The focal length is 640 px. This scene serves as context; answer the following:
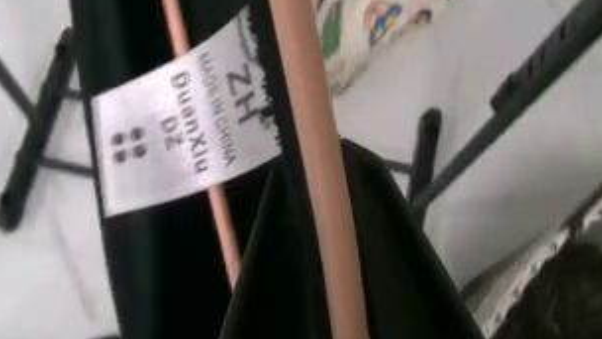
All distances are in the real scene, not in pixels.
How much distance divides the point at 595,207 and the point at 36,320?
904mm

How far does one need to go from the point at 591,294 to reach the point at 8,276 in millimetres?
1025

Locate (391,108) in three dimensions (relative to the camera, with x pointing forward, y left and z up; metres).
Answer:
(1.279, -0.176, 0.122)

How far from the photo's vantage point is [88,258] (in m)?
1.141

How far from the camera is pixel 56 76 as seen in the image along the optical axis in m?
1.204

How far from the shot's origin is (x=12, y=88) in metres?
1.030

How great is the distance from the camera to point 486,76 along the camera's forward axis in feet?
4.316

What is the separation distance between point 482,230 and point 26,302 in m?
0.844

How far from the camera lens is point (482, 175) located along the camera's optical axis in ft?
4.128

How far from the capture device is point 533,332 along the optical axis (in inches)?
44.74

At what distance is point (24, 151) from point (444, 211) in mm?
792

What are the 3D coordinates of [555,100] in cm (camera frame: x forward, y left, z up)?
(132.0, -51.4, 14.1)

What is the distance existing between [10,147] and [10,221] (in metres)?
0.153

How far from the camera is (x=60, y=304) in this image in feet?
3.647

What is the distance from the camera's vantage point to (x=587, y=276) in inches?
43.78

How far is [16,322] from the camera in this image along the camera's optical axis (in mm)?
1093

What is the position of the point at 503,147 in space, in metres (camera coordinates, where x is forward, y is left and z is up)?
(1.280, -0.398, 0.043)

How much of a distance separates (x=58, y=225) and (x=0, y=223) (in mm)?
99
